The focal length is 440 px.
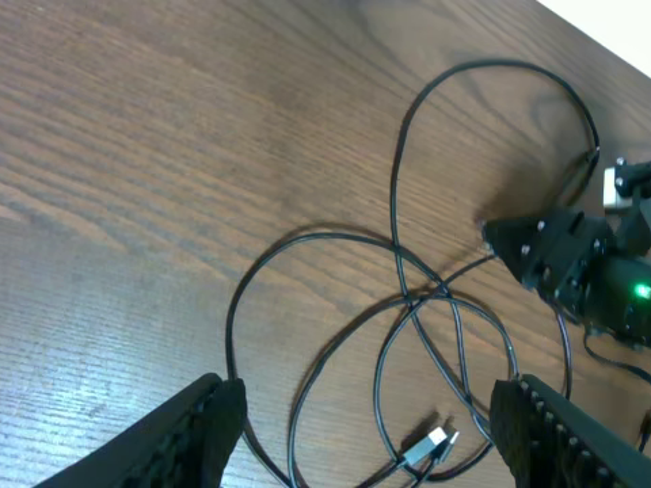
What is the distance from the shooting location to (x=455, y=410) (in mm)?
393

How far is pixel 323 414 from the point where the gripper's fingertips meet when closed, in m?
0.285

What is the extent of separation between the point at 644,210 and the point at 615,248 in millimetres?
43

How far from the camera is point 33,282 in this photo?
0.308 m

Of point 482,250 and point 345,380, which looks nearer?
point 345,380

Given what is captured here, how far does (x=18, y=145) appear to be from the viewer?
0.307 meters

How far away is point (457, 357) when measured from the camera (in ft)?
1.296

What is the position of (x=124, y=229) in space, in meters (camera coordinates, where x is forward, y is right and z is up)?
(0.323, -0.139, 0.010)

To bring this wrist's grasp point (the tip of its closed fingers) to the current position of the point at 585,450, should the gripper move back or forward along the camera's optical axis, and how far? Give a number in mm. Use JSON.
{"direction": "back", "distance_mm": 35}

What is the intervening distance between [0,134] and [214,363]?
0.206 m

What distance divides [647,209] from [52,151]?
42.9 cm

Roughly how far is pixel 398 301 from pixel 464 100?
0.642 feet

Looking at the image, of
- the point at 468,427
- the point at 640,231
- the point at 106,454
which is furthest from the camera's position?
the point at 468,427

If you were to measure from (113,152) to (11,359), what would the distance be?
0.493 ft

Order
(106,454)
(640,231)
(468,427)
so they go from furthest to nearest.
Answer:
(468,427) > (640,231) > (106,454)

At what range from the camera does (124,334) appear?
1.056 feet

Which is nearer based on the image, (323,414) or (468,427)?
(323,414)

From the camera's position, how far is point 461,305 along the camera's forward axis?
0.390 meters

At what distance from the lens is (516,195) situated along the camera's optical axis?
1.357 ft

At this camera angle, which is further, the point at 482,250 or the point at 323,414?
the point at 482,250

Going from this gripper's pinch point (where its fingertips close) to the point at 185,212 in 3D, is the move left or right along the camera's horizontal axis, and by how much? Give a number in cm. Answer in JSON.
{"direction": "left", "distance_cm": 11.0}

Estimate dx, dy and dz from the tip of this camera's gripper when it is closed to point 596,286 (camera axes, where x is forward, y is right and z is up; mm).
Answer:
(198, 182, 3)

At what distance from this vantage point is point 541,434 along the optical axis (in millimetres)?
75

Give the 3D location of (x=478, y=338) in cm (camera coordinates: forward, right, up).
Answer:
(40.1, 14.4, -8.9)

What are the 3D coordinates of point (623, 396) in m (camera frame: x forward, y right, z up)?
(0.451, 0.329, -0.169)

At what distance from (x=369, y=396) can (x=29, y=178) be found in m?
0.295

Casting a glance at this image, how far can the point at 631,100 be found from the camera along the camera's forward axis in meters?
0.458
